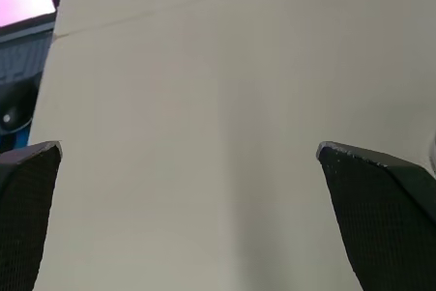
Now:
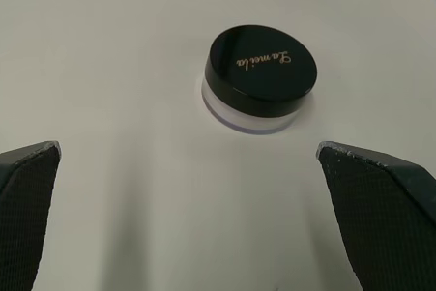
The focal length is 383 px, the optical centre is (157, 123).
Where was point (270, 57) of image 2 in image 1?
out of view
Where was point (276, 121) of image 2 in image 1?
out of view
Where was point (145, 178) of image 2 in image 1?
hidden
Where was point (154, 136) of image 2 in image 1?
hidden
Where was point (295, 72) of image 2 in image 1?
out of view
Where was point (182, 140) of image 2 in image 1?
hidden
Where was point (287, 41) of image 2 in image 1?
out of view
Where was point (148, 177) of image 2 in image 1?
hidden
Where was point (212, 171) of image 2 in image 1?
out of view
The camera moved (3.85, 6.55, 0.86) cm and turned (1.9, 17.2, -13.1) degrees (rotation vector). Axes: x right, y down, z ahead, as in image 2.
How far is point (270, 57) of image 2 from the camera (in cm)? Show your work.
In image 1: out of view, so can't triangulate
Depth ~ 19.2 cm
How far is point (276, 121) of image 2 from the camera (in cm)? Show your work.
In image 1: out of view, so can't triangulate
Depth ~ 18.6 cm
